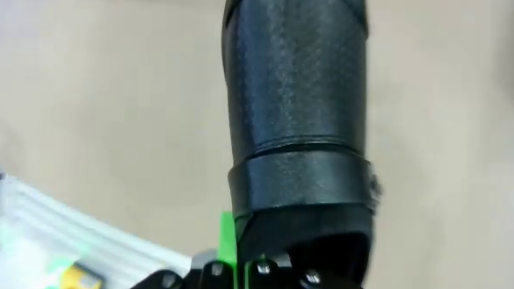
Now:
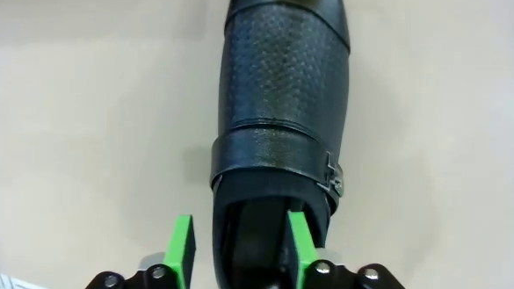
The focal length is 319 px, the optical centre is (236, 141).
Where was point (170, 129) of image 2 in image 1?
[192, 73]
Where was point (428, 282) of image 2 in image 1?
[385, 267]
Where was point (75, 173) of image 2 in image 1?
[113, 96]
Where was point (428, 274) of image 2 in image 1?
[385, 257]
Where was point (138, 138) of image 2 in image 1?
[168, 76]
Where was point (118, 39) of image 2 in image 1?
[172, 5]
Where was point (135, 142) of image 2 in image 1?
[165, 79]
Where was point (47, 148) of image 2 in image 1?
[98, 74]
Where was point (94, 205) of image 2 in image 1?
[119, 123]
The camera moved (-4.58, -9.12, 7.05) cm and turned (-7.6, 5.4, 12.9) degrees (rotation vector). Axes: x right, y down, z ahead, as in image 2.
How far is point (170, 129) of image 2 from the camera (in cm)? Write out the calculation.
In image 1: (192, 73)
Lens distortion: small
Without the rotation = (192, 73) rotated by (7.6, -5.4, -12.9) degrees = (139, 42)
Shift in y = 42 - 129 = -87 px
Pixels from centre = 42 - 141 = -99 px
Depth = (focal length · move down - pixels from centre · move ahead) / shift = (319 · (-9.12) - (-99) · 7.05) / (-87) = (-2909.28 - (-697.95)) / (-87) = -2211.33 / (-87) = 25.4 cm
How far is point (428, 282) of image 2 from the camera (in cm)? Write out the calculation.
In image 1: (385, 267)
Lens distortion: too large to triangulate
Estimated depth ≈ 27.9 cm
